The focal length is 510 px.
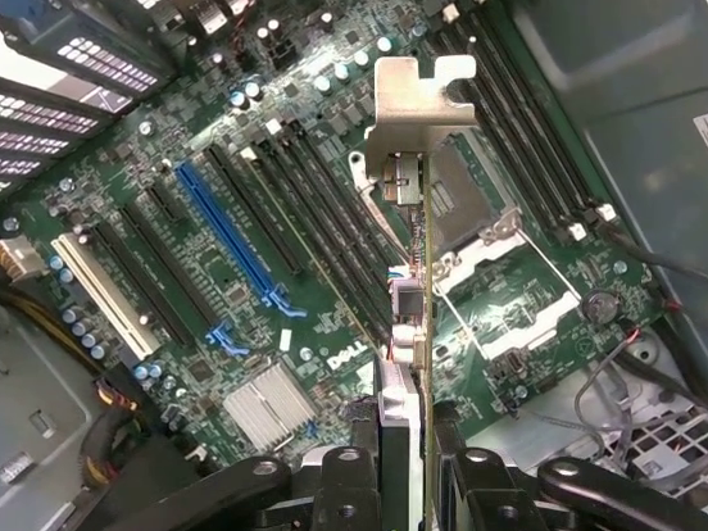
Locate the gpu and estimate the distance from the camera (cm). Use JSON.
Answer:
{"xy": [400, 184], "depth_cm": 14.0}

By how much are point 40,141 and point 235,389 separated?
17.7cm

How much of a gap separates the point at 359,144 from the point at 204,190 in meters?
0.095

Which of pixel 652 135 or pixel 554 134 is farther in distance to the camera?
pixel 554 134

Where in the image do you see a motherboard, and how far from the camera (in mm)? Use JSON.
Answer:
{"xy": [241, 294], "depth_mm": 313}

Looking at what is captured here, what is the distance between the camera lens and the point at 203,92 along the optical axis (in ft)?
0.974

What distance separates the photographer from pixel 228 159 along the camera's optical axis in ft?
0.989

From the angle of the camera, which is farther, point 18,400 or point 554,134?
point 554,134

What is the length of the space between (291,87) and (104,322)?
0.184 meters

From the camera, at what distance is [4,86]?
0.204m

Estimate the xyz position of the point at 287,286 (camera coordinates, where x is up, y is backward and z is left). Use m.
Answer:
(-0.013, -0.313, 0.040)

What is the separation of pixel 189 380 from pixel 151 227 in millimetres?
98

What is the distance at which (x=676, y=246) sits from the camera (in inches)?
10.66

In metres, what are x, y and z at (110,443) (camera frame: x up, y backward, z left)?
(-0.091, -0.260, 0.124)

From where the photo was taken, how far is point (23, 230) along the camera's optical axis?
0.309m

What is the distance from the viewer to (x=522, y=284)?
313 mm

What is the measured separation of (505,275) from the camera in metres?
0.313

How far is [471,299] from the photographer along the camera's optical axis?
1.032 ft

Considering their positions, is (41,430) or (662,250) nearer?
(41,430)
